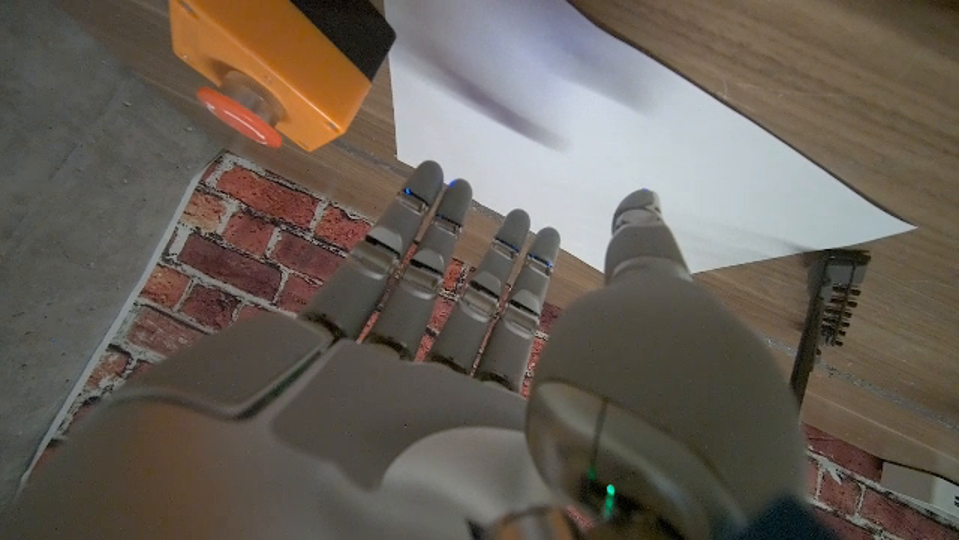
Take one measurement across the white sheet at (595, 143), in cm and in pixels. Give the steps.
Actual size ≈ 28.2 cm
Opposite edges: (397, 34), (795, 253)
Apparent size = √((795 − 397)² + (253 − 34)²) = 454 px
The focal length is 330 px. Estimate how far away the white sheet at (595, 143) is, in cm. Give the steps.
Distance = focal length × actual size / apparent size = 330 × 28.2 / 454 = 20.5 cm
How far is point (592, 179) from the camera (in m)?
0.239
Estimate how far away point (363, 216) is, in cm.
61.7
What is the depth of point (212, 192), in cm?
59.8
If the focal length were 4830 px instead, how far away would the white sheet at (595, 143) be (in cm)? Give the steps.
Distance = focal length × actual size / apparent size = 4830 × 28.2 / 454 = 300.0 cm
